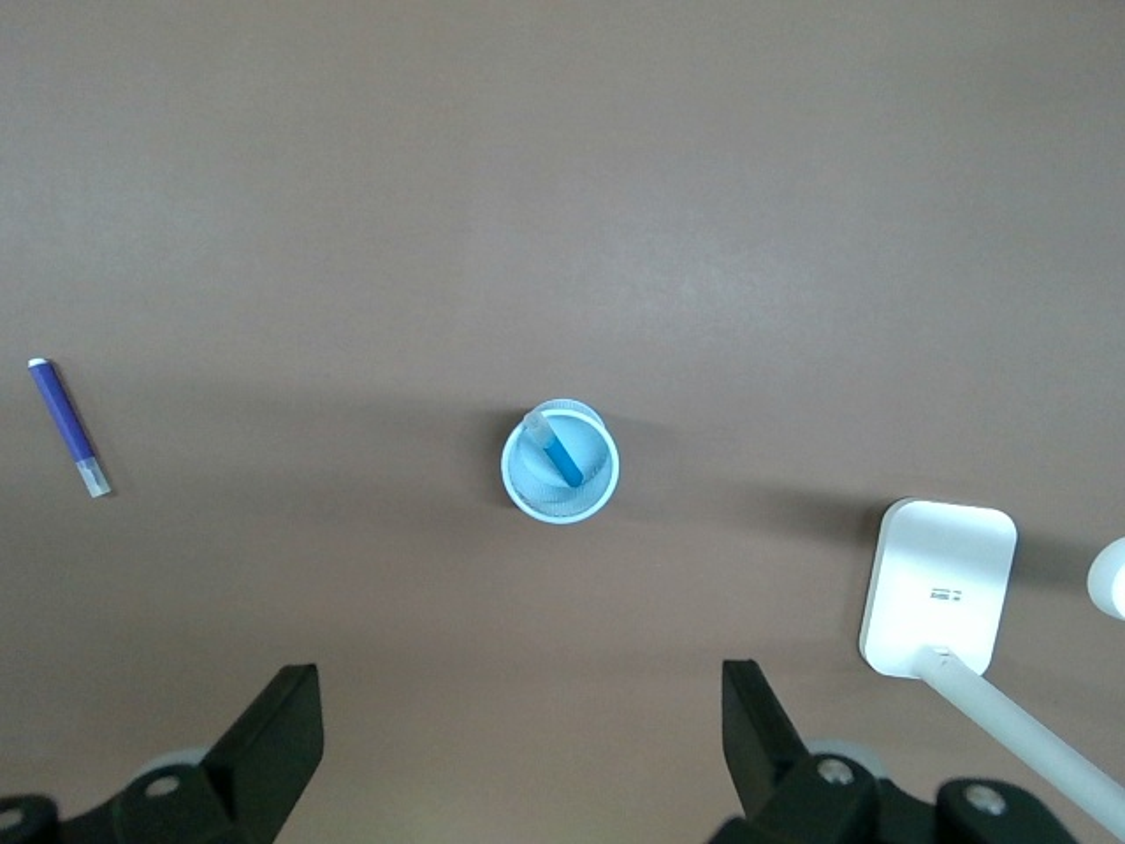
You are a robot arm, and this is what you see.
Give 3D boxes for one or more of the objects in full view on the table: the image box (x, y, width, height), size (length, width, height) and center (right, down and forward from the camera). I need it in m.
- light blue pen holder: [501, 399, 118, 125], [0.095, 0.088, 0.090], [0.000, 0.031, 0.567] m

